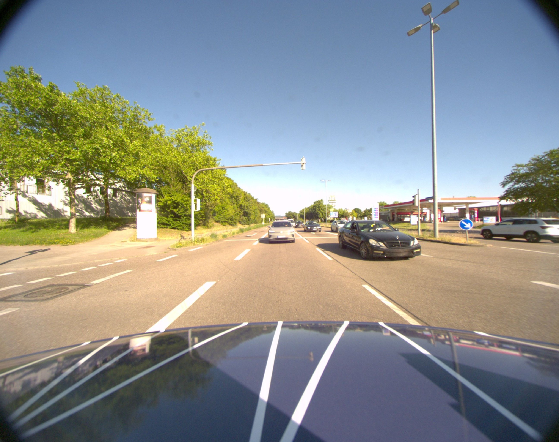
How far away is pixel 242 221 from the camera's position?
5470 cm

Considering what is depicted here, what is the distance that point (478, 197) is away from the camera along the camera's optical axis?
151 ft

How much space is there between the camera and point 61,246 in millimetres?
13072

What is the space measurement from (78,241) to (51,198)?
25.3m

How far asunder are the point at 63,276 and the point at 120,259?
9.29 ft

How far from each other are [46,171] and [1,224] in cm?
1450

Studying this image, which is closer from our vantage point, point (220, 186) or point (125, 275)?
point (125, 275)

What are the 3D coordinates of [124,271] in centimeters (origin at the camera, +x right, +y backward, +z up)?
(-577, -724, -177)

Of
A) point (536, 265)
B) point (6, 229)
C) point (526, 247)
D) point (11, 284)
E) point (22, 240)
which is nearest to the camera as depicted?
point (11, 284)

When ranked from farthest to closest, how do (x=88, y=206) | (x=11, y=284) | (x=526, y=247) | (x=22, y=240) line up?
(x=88, y=206), (x=22, y=240), (x=526, y=247), (x=11, y=284)

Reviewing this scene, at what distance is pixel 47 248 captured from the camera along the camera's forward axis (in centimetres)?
1272

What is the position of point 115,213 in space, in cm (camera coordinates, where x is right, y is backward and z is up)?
(-3449, -4113, 204)

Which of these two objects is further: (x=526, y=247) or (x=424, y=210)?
(x=424, y=210)

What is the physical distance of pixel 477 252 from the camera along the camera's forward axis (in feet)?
29.6

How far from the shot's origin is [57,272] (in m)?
7.22

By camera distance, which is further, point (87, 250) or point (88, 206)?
point (88, 206)

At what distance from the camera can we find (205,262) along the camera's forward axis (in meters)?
8.44

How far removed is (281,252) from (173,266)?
5109 millimetres

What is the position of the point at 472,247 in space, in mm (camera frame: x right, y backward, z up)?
(9680, -9920, -1200)

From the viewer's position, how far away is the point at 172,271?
279 inches

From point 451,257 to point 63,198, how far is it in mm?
47847

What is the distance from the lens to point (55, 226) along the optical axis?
1856 centimetres

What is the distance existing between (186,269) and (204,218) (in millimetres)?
21798
